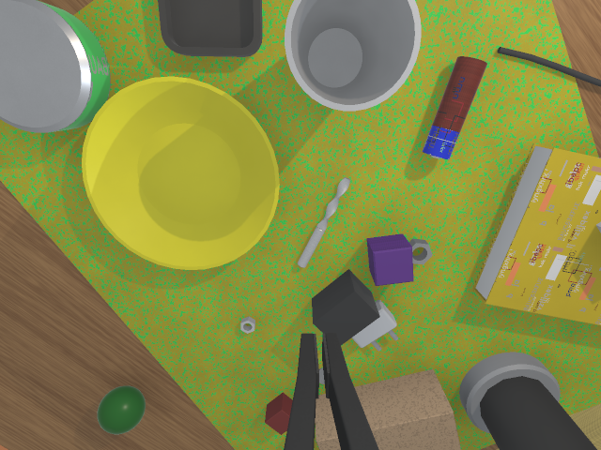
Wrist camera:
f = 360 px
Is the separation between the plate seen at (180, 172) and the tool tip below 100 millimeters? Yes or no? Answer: No.
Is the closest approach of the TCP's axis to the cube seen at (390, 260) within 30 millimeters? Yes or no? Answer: No.
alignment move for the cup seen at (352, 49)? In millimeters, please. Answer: Adjust 33 millimeters right and 124 millimeters up.
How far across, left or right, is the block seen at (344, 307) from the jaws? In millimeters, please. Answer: For the block seen at (344, 307): 30 millimeters right.
